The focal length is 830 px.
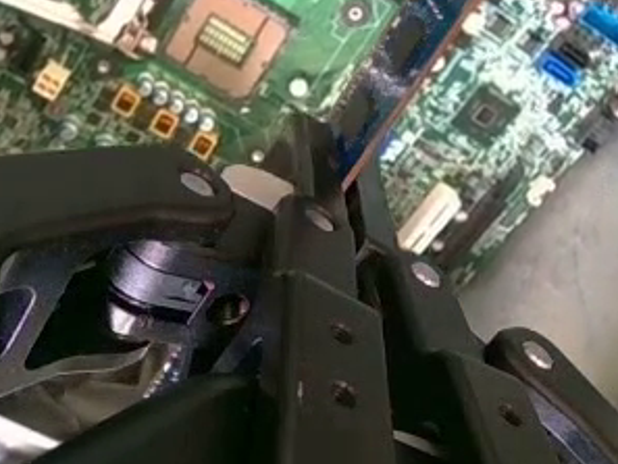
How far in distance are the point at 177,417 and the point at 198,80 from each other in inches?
10.75

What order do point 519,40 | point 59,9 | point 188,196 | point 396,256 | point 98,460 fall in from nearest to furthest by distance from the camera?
point 98,460 < point 188,196 < point 396,256 < point 59,9 < point 519,40

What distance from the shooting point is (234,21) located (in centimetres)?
32.6

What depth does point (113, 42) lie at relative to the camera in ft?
1.065

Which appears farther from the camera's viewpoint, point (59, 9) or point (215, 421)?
point (59, 9)

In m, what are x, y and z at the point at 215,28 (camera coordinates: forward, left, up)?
(0.329, 0.038, 0.083)

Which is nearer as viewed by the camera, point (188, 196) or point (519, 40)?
point (188, 196)

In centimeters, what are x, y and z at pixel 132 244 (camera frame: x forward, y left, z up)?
(10.4, 2.2, -0.2)

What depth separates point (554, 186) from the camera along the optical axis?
36.6 cm

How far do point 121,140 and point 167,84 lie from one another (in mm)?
34

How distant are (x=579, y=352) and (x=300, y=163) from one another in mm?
202

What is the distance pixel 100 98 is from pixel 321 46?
0.096 m

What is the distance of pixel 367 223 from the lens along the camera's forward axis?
134 mm

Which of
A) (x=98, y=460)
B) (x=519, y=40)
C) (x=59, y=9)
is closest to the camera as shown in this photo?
(x=98, y=460)

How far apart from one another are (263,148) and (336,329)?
269 millimetres

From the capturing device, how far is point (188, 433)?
7.9 centimetres

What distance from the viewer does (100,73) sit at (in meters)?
0.339

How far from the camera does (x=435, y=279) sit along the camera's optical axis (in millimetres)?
128

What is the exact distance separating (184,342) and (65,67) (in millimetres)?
256

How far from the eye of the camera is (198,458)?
0.077 meters

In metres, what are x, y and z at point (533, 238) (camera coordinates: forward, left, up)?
(0.370, -0.100, -0.003)

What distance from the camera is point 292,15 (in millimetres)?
327
